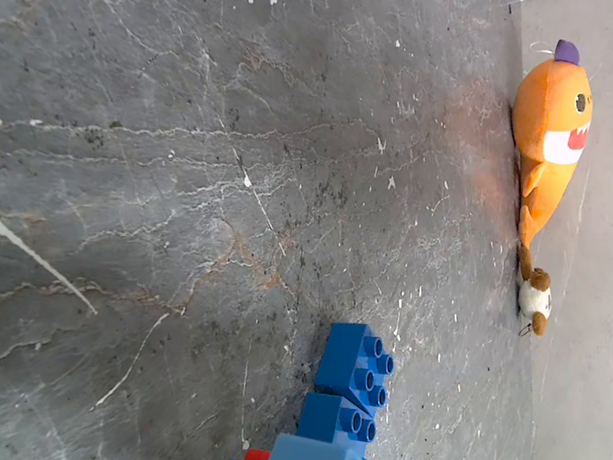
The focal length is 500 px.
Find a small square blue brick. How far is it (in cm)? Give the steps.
Pixel: (357, 365)
Edge pixels: (347, 398), (370, 329)
Size in pixels = sqrt((370 - 347)^2 + (398 - 329)^2) = 73 px
Physical size: about 3.2 cm
Depth = focal length * physical size / size in pixels = 500 * 3.2 / 73 = 21.9 cm
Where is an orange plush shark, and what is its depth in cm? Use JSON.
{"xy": [555, 94], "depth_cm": 59.4}
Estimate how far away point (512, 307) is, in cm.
62.1
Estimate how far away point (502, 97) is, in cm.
61.4
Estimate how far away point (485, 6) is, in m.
0.550
